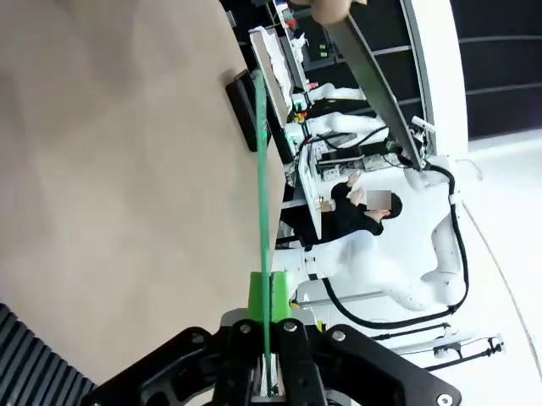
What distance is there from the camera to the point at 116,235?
10.10 inches

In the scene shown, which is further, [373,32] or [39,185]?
[373,32]

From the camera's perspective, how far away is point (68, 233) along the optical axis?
0.668 ft

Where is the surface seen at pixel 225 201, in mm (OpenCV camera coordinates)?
(-75, -10, 506)

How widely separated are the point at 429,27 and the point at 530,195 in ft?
8.429

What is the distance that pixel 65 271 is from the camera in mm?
192

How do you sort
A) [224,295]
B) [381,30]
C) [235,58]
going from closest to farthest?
[224,295]
[235,58]
[381,30]

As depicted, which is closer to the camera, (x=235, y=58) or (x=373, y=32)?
(x=235, y=58)

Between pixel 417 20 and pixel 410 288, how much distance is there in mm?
3741

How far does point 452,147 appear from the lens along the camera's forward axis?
13.449 feet

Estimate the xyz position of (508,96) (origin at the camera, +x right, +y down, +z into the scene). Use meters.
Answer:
(3.483, -1.636, 3.312)

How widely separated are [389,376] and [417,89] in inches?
187.09

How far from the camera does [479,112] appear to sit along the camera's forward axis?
11.875ft

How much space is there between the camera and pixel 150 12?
1.192 feet

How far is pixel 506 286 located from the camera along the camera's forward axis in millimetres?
2426

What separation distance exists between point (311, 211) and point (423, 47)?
2946 millimetres

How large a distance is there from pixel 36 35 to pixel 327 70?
436.6 centimetres

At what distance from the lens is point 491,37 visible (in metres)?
2.903

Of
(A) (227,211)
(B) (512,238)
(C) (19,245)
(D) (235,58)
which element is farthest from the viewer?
(B) (512,238)

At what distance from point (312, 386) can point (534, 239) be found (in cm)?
398.3

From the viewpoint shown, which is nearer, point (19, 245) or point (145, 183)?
point (19, 245)

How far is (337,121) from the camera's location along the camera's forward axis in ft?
5.926

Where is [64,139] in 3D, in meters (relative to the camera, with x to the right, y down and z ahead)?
(-0.173, -0.057, 0.213)
